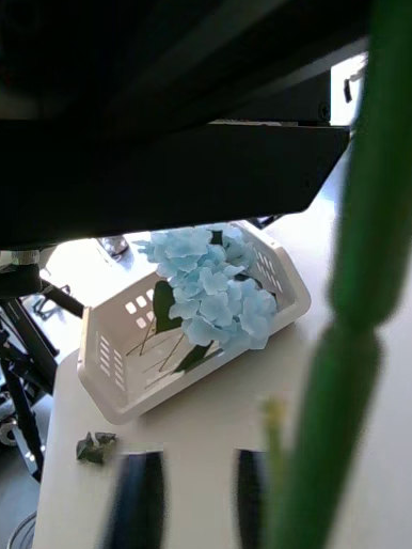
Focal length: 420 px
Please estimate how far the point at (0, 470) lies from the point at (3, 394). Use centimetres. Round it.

approx 49 centimetres

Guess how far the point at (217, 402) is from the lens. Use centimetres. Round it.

It's roughly 61 centimetres from the lens.

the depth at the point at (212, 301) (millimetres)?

Approximately 595 millimetres.

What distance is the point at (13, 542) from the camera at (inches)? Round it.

67 inches, roughly.

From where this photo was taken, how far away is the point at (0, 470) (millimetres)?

About 2165 millimetres from the camera.

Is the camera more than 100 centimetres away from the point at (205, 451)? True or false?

False.

